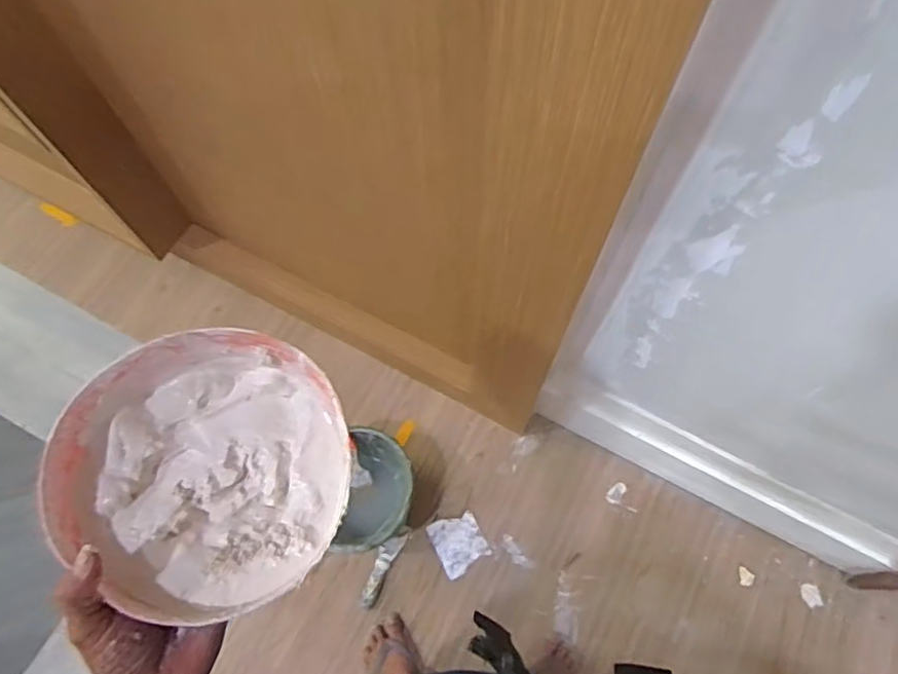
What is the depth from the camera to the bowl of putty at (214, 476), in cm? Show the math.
Edges: (37, 476), (351, 476)
Real span across the view ≈ 24.0 cm
Span in pixels = 351 − 37 = 314 px
Focal length ≈ 630 px
Distance from the camera = focal length × real span ÷ span in pixels = 630 × 24.0 ÷ 314 = 48.2 cm
